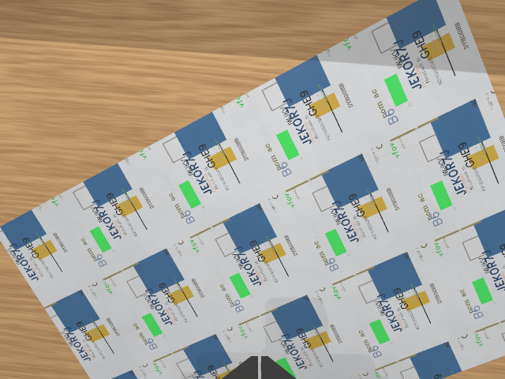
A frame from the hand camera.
Q1. Hey, is the hand aimed at the sheet of paper located at (297, 223) to within about 3 cm?
A1. Nope

Q2. Robot self-check: advance 4 cm in gripper direction; still short of point (435, 212)?
A2. Yep

Q3. aligned with point (435, 212) within 5 cm?
A3. Nope

Q4. Operator here: in the gripper camera, should I jog up or down to aim at point (128, 179)? Reply in plain English.
A4. Up, toward point (128, 179).

